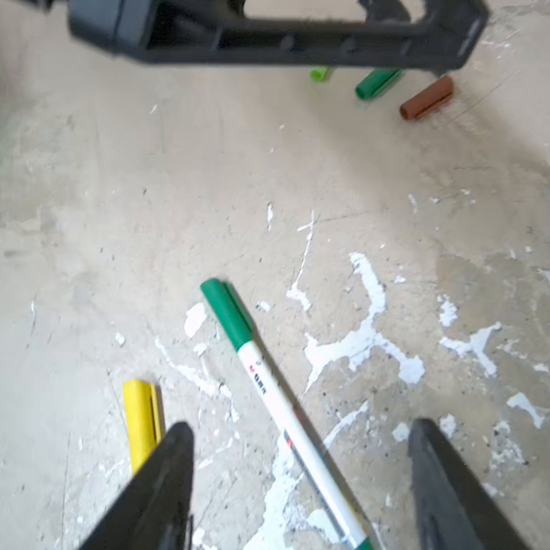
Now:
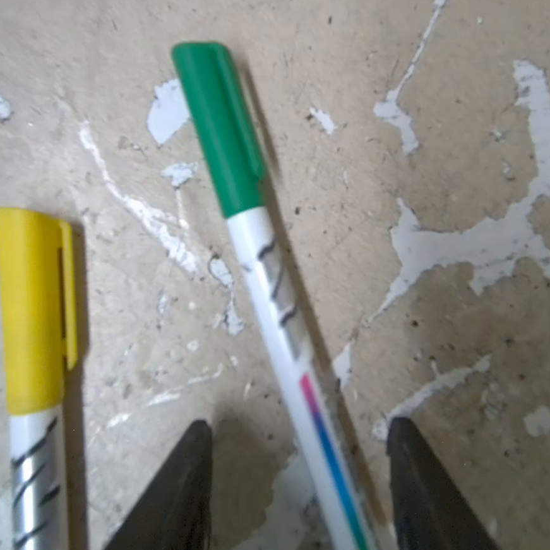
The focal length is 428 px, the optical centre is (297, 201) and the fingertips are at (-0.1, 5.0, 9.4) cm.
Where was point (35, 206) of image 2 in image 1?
[138, 379]
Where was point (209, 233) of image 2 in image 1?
[217, 373]
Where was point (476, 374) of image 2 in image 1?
[361, 413]
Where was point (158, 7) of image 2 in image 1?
[184, 276]
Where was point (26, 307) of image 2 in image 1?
[137, 425]
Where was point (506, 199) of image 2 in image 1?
[359, 319]
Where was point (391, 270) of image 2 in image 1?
[308, 369]
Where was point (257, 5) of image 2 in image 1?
[227, 263]
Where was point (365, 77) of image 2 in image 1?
[280, 280]
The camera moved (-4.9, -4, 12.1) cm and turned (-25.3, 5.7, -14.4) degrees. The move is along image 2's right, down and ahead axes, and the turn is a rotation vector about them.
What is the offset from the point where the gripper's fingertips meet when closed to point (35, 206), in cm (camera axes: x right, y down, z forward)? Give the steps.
In image 1: (138, 379)
Lens distortion: small, but non-square pixels can throw off triangulation
Estimated depth ≈ 10.5 cm
Right of the camera = (x - centre x) · depth / focal length = (35 - 297) · 10.5 / 428 = -6.4 cm
Down from the camera = (y - centre y) · depth / focal length = (206 - 201) · 10.5 / 428 = 0.1 cm
Offset = (right, down, depth) - fingertips = (-6.4, 0.1, 10.5) - (-0.1, 5.0, 9.4) = (-6.3, -4.9, 1.1) cm
If I closed now, would that point be between the fingertips? no
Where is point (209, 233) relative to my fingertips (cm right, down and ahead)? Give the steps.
In image 1: (217, 373)
Lens distortion: small, but non-square pixels can throw off triangulation
Estimated depth ≈ 10.7 cm
Right of the camera = (x - centre x) · depth / focal length = (209 - 297) · 10.7 / 428 = -2.2 cm
Down from the camera = (y - centre y) · depth / focal length = (233 - 201) · 10.7 / 428 = 0.8 cm
Offset = (right, down, depth) - fingertips = (-2.2, 0.8, 10.7) - (-0.1, 5.0, 9.4) = (-2.1, -4.2, 1.3) cm
If I closed now, would that point be between the fingertips? no
